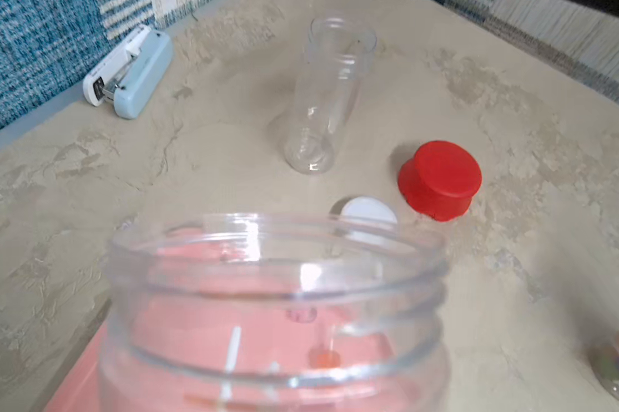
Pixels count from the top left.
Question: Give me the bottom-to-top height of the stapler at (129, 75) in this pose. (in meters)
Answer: 0.029 m

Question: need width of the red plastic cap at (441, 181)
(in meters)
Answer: 0.064 m

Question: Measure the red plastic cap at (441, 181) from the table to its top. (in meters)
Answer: 0.030 m

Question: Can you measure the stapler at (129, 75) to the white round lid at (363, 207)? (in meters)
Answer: 0.253 m

